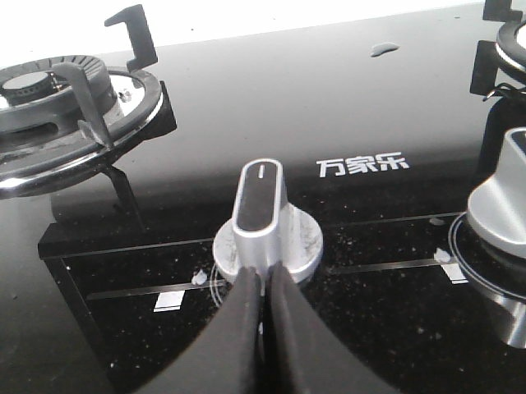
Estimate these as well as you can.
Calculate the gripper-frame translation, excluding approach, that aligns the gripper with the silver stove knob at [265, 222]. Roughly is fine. Shift 1 millimeter right and 22 millimeters up.
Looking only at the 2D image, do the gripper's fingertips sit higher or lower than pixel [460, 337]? The gripper's fingertips are higher in the 2D image.
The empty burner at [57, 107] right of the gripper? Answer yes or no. No.
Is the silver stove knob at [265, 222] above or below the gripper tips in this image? The silver stove knob at [265, 222] appears above the gripper tips in the image.
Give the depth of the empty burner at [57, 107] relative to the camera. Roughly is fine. Approximately 283 millimeters.
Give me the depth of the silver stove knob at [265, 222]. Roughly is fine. Somewhere near 112 millimeters.
